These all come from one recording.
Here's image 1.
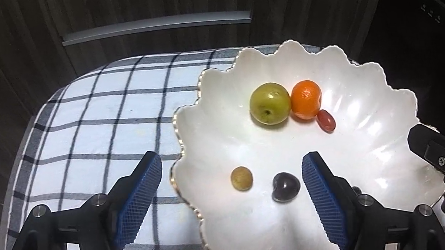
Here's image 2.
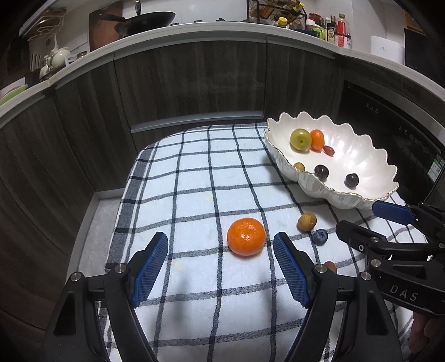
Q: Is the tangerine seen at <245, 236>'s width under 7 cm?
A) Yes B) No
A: A)
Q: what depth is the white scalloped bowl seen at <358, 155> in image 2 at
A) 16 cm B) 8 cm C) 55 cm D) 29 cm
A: D)
